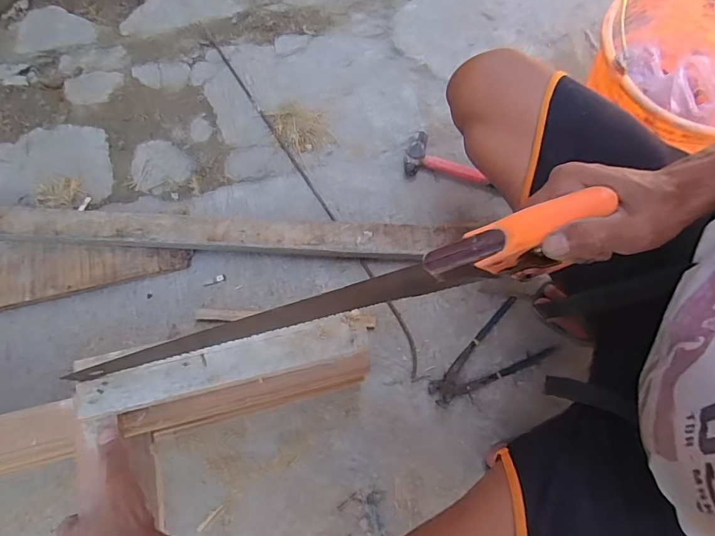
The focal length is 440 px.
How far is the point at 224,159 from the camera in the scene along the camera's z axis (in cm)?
80.6

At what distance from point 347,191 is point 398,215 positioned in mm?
104

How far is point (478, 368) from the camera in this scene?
28.66 inches

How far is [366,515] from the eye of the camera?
25.65 inches

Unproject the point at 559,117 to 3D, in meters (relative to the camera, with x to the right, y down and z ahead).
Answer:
(0.242, -0.182, 0.537)

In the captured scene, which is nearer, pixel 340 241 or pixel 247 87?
pixel 340 241

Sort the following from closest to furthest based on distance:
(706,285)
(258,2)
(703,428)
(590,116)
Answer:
(703,428), (706,285), (590,116), (258,2)

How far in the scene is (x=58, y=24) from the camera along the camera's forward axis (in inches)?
33.84

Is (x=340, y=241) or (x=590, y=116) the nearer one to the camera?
(x=590, y=116)

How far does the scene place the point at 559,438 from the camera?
0.457 metres

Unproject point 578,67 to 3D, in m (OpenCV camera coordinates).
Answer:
(0.460, -0.422, 0.927)

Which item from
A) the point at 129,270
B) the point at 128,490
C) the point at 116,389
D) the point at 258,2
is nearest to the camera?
the point at 128,490

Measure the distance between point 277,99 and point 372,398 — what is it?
59.3 cm

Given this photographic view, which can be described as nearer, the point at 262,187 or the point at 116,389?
the point at 116,389

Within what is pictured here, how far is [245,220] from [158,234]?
0.146 m

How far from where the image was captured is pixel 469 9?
95.2cm

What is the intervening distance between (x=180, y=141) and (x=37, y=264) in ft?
1.072

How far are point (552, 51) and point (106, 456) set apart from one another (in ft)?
3.402

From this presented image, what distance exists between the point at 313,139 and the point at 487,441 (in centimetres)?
60.4

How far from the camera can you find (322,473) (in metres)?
0.663

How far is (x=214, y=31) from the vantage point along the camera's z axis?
0.895 m

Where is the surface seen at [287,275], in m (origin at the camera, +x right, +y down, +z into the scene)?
(-0.121, 0.012, 0.743)

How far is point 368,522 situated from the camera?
2.125 feet
